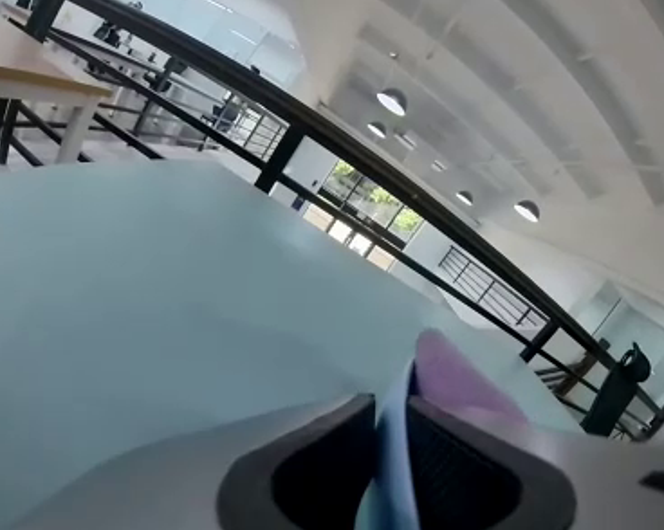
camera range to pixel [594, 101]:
2.19 m
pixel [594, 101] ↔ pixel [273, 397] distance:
4.48 m
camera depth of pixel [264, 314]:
0.29 m
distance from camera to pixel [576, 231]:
4.12 m
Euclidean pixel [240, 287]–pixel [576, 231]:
6.29 m
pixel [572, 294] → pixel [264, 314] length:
5.86 m
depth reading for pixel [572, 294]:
3.91 m
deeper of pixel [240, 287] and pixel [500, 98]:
pixel [500, 98]
